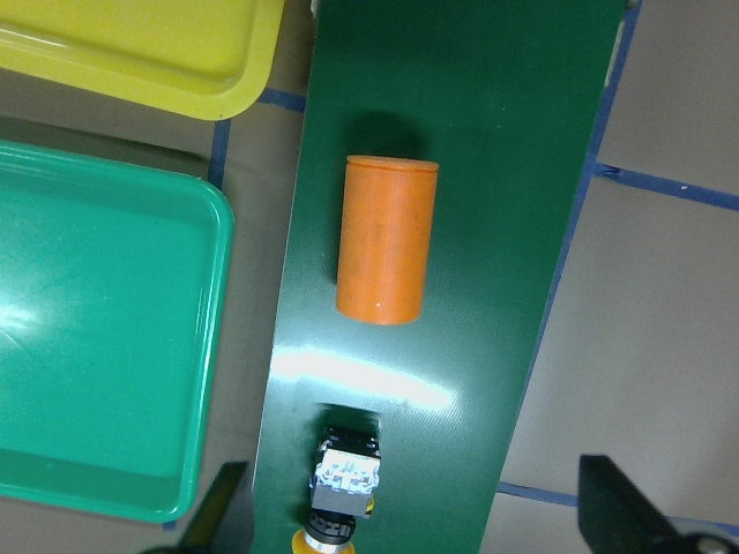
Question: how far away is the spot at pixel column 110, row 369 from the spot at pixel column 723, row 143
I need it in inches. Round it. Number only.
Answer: 17

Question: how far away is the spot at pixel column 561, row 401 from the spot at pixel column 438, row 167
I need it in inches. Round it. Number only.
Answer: 9

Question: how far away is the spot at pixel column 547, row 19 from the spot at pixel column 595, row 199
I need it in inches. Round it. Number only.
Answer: 5

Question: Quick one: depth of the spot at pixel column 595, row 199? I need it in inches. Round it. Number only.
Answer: 14

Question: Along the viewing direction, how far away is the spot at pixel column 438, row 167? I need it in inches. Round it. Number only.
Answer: 10

